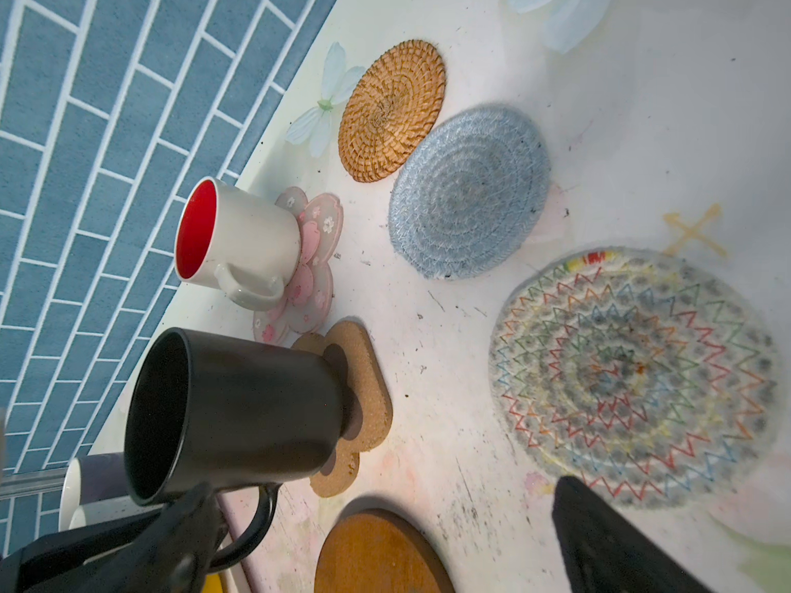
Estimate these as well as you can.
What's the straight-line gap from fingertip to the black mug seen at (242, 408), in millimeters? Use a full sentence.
The distance from the fingertips to the black mug seen at (242, 408) is 106mm.
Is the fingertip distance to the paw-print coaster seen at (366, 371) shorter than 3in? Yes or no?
no
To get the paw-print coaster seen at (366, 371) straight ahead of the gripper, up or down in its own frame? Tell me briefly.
You'd move down.
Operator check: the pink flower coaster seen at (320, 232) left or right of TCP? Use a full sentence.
To bring the tool in line with the pink flower coaster seen at (320, 232), nudge it left.
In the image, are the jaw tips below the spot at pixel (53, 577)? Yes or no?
No.
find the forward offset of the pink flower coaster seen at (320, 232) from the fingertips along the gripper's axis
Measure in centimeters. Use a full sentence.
The along-axis distance from the fingertips to the pink flower coaster seen at (320, 232) works out to 24cm.
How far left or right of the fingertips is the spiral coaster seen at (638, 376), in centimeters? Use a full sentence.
Measured sideways from the fingers, the position of the spiral coaster seen at (638, 376) is 11cm to the right.
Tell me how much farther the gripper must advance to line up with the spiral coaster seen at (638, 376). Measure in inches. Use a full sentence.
Along the gripper's pointing direction, the spiral coaster seen at (638, 376) lies ahead of the fingertips by 2in.
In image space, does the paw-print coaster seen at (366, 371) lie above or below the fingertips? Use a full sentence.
The paw-print coaster seen at (366, 371) appears above the fingertips in the picture.
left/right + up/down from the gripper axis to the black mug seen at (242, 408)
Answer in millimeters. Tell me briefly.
The gripper should go 70mm to the left and 38mm down.
